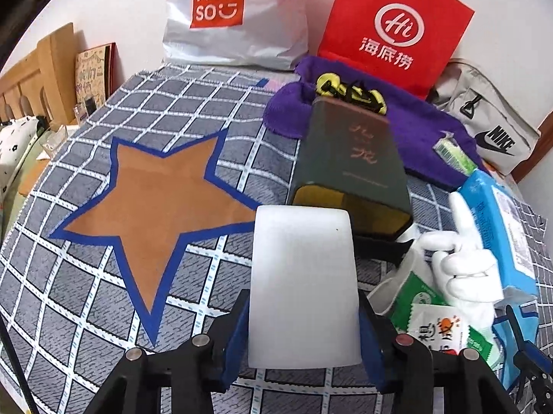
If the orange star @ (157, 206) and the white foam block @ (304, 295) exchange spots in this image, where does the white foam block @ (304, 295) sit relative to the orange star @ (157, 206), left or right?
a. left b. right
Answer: a.
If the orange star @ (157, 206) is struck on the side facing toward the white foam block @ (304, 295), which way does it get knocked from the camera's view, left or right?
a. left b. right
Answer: a.
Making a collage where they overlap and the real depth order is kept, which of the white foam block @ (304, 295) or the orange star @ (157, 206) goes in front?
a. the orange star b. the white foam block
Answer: b.
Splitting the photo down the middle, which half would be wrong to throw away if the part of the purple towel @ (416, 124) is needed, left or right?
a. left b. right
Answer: b.
